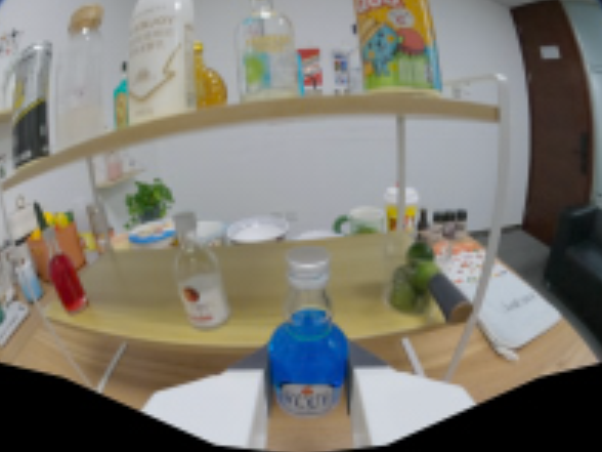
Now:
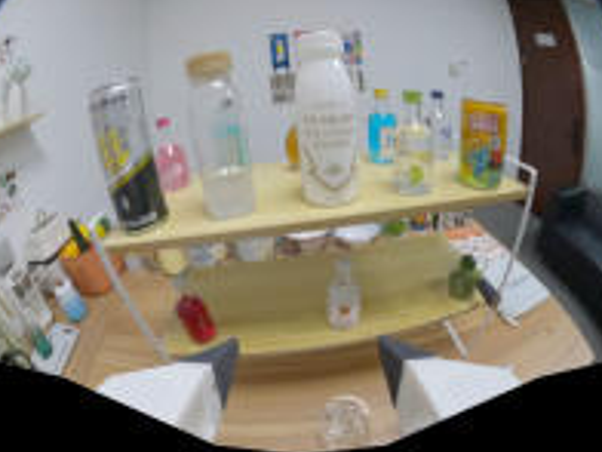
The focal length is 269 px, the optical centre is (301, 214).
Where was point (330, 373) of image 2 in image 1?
hidden
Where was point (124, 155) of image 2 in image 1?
[21, 99]
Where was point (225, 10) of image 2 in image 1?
[226, 27]
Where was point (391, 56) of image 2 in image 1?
hidden
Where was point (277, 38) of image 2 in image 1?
hidden
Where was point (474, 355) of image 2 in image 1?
hidden
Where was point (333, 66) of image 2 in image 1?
out of view
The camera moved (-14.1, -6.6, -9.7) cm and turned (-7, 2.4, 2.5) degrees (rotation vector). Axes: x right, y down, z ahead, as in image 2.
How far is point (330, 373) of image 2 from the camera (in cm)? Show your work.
In image 1: hidden, so can't triangulate
Depth by eye: about 40.6 cm
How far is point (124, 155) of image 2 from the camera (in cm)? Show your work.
In image 1: (21, 99)
Lens distortion: too large to triangulate
Depth by eye: about 19.0 cm
